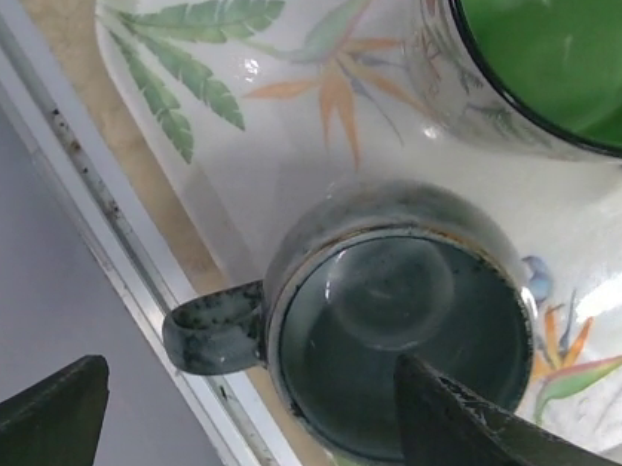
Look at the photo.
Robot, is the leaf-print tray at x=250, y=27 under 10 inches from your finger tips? yep
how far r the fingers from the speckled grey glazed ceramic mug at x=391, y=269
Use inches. 2.9 inches
